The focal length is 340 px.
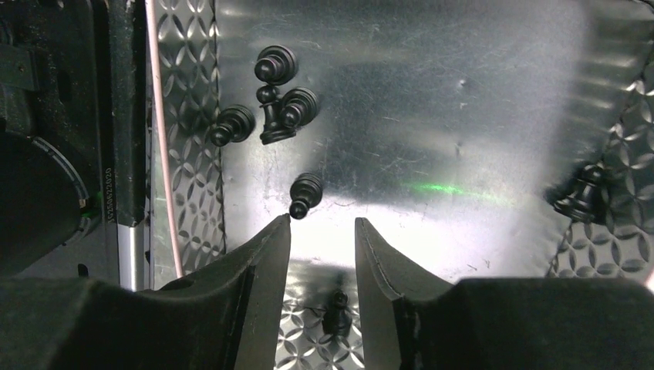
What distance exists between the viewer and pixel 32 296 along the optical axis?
0.107ft

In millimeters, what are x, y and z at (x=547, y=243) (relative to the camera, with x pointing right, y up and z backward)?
(106, -30, -164)

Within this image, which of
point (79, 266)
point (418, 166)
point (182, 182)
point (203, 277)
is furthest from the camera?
point (79, 266)

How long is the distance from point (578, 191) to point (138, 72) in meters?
0.204

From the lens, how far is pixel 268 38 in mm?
138

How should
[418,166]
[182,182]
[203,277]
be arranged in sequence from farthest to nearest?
[418,166] > [182,182] > [203,277]

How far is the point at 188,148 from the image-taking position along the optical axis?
0.132m

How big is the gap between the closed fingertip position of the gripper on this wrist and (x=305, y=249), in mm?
37

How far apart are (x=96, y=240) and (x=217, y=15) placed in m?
0.142

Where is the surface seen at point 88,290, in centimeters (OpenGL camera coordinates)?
(-2.4, -1.1, -3.3)

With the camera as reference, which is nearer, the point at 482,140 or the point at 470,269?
the point at 482,140

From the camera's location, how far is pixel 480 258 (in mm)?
171

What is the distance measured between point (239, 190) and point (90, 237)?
0.307ft

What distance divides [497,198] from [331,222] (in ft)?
0.266

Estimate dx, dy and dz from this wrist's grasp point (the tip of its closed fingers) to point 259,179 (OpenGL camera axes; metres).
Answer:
(-0.031, 0.020, -0.017)

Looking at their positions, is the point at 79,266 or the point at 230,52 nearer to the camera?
the point at 230,52

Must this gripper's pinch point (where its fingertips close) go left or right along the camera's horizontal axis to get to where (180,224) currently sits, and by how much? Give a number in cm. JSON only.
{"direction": "left", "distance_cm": 5.5}

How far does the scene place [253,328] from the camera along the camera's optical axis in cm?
8.1

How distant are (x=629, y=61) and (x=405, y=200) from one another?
4.06 inches

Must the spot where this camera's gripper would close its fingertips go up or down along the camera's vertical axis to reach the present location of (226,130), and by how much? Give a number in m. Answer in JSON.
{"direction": "up", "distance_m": 0.040}

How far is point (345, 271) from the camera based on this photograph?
18.4 centimetres

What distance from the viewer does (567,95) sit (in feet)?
0.445

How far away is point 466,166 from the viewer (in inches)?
6.01

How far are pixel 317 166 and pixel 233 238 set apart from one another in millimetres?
64

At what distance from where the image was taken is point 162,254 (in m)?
0.199

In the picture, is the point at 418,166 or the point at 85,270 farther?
the point at 85,270

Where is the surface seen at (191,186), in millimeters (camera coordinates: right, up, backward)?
(-58, -1, -138)
